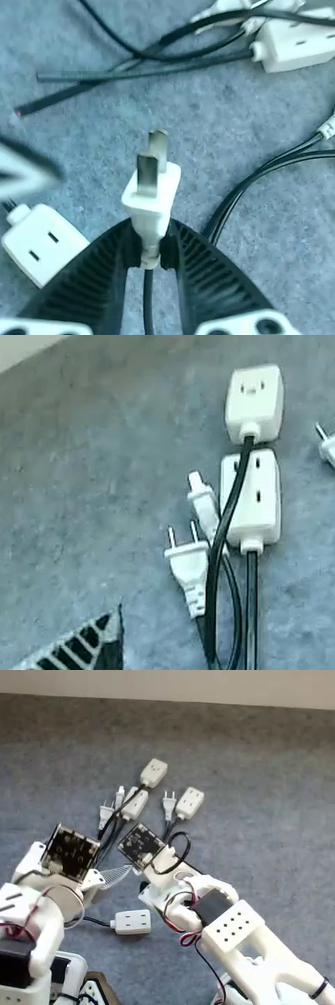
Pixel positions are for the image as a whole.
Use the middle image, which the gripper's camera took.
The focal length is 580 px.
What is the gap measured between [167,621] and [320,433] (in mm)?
129

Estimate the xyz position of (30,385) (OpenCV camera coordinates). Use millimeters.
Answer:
(-99, -84, 425)

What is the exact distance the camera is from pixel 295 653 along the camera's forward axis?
0.851 ft

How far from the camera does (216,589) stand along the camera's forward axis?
0.921 feet

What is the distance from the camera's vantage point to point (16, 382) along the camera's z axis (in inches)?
17.04

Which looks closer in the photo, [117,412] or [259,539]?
[259,539]

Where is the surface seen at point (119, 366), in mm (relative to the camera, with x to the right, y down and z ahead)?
(-33, -93, 405)

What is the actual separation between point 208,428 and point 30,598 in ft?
0.468

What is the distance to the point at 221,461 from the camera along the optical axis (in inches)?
13.07

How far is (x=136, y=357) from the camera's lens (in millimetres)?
404

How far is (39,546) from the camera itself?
1.111 feet

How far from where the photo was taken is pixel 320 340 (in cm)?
36.0

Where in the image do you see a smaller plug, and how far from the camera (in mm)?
[199, 496], 311 mm

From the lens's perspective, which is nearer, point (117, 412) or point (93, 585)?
point (93, 585)

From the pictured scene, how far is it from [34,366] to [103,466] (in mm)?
126

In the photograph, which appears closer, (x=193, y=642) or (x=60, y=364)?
(x=193, y=642)

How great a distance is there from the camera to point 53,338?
0.477 metres
